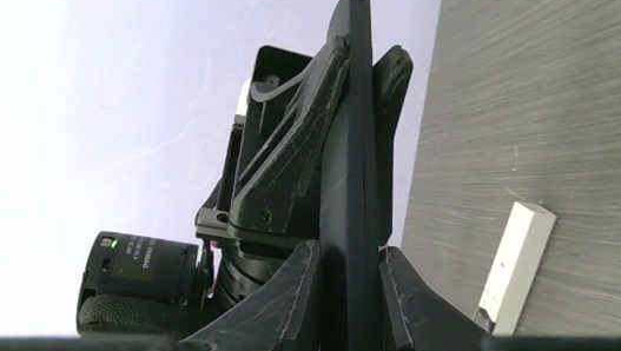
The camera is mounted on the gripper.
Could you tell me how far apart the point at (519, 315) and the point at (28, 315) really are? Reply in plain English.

The point at (519, 315) and the point at (28, 315) sit about 60.6 cm from each other.

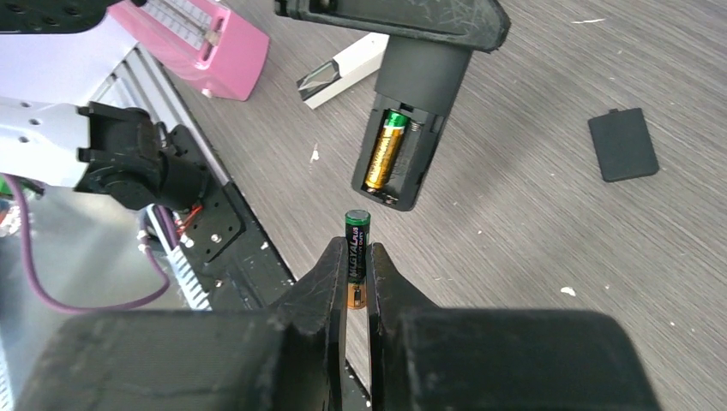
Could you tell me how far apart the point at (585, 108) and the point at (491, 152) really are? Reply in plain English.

The point at (585, 108) and the point at (491, 152) sit about 8.5 cm from each other.

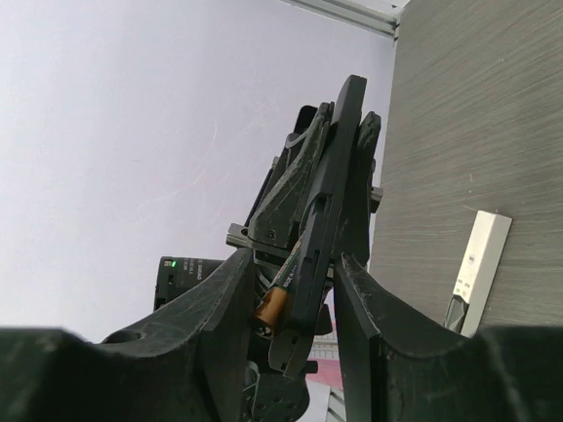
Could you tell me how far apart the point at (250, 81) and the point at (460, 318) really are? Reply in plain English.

The point at (250, 81) and the point at (460, 318) sit about 55.9 cm from each other.

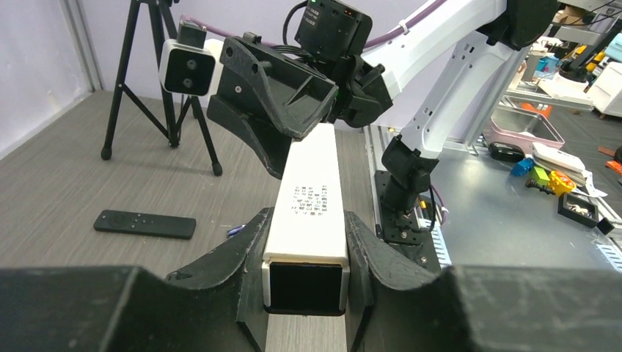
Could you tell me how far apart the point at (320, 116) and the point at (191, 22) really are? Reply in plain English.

The point at (320, 116) and the point at (191, 22) sit about 15.5 cm from each other.

